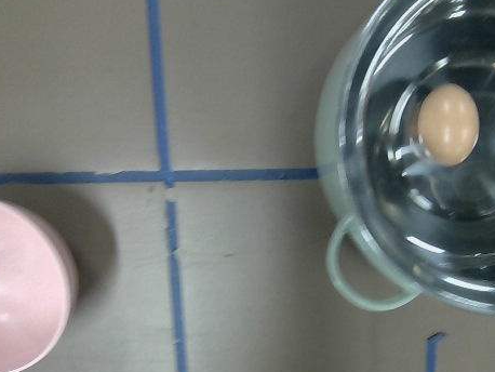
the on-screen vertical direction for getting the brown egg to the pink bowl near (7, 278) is down
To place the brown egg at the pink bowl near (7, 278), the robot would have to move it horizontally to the left in the image.
